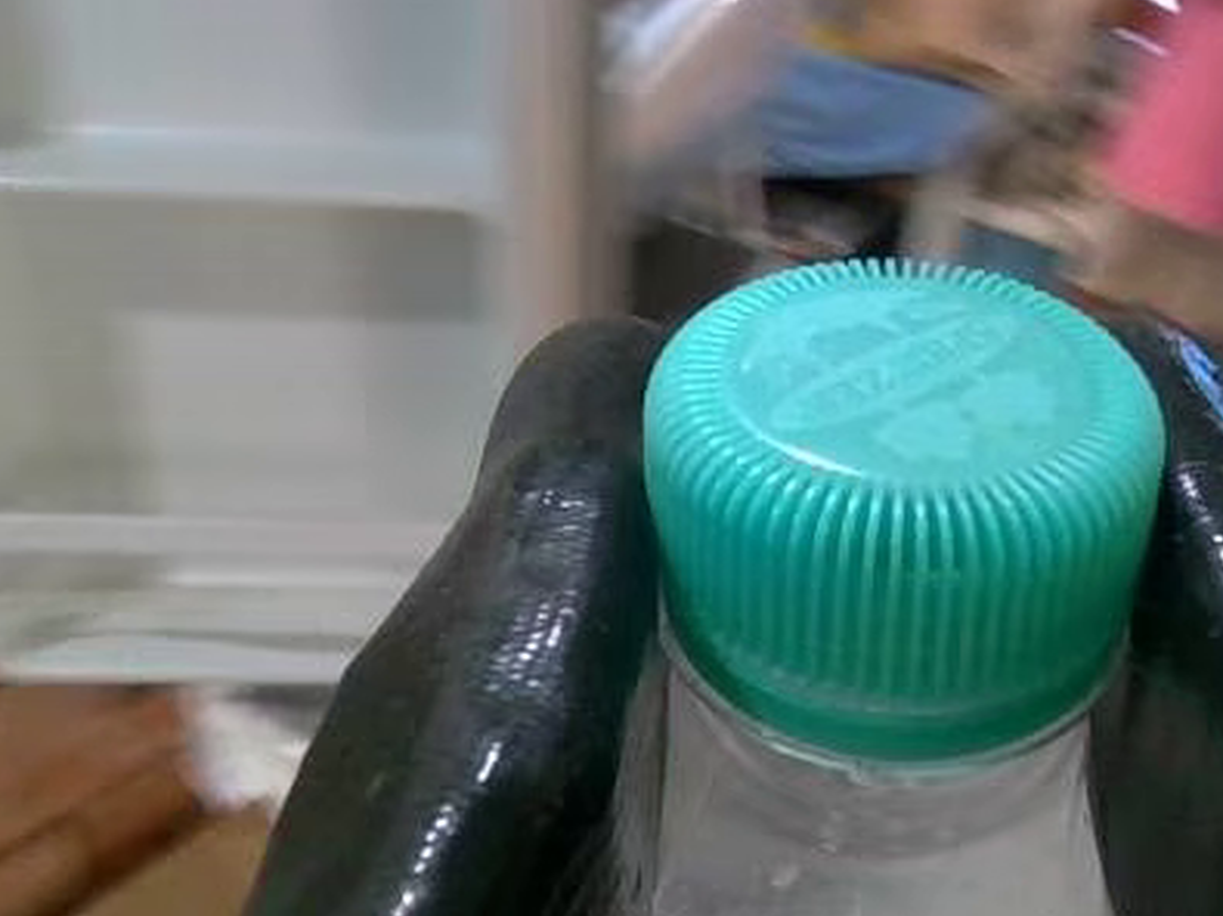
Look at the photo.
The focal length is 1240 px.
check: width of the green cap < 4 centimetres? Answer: Yes
